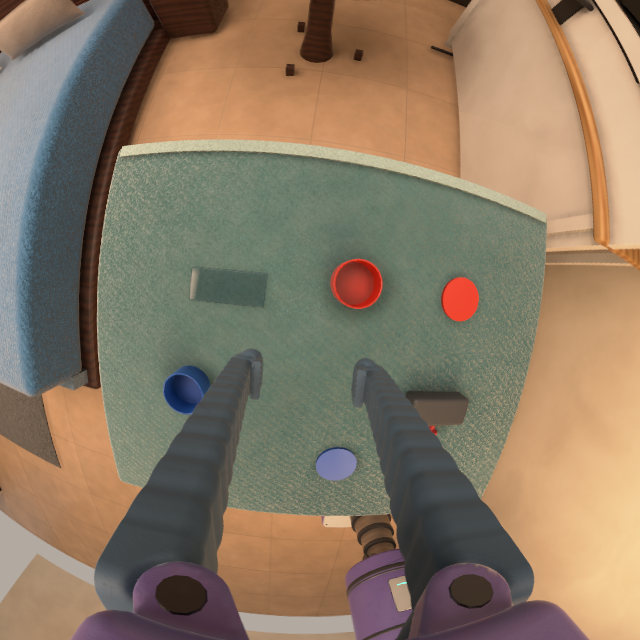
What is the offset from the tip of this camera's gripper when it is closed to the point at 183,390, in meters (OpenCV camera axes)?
(-0.252, 0.076, 0.204)

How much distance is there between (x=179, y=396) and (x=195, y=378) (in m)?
0.087

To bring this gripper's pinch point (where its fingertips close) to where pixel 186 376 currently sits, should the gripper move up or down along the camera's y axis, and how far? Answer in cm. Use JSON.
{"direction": "down", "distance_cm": 4.7}

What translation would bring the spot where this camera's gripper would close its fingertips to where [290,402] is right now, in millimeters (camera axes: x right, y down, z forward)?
(-43, 95, 226)

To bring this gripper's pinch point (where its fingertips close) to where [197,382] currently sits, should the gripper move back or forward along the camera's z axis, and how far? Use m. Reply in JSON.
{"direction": "forward", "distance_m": 0.159}

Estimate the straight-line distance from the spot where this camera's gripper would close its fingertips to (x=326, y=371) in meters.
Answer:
0.226

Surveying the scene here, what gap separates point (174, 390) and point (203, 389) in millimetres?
84

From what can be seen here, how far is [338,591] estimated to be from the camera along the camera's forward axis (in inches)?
62.63

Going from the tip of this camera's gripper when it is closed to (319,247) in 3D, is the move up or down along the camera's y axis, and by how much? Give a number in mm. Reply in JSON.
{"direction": "up", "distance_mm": 186}

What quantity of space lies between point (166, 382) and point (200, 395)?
0.075m

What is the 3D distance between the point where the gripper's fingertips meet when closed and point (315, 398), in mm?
244

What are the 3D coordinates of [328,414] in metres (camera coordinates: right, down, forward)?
(0.016, 0.182, 0.532)

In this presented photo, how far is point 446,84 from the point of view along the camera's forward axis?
111.5 centimetres

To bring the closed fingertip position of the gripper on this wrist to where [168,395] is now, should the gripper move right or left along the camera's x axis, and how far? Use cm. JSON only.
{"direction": "left", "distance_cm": 26.8}

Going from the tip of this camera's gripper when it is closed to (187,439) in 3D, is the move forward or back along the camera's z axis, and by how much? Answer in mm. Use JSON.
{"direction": "back", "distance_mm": 201}

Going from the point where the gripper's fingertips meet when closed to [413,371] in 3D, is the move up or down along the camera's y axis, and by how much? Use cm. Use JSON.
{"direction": "down", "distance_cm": 4.0}

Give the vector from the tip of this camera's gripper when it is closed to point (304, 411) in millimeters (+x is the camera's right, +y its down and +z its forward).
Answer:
(-17, 114, 230)

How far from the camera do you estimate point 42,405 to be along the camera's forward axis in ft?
3.880

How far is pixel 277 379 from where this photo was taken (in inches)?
20.23

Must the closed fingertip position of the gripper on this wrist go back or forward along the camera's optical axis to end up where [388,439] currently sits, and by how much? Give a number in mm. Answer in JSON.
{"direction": "back", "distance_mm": 162}
